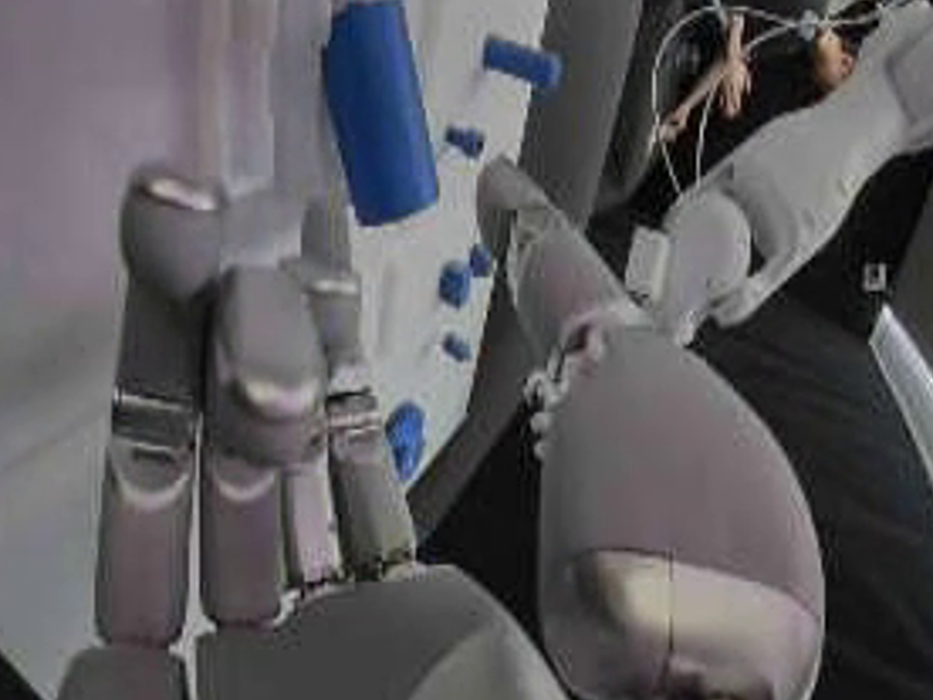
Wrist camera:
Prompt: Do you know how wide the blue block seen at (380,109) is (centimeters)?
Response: Approximately 2.9 centimeters.

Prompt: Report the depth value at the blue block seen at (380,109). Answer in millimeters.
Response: Approximately 139 millimeters.

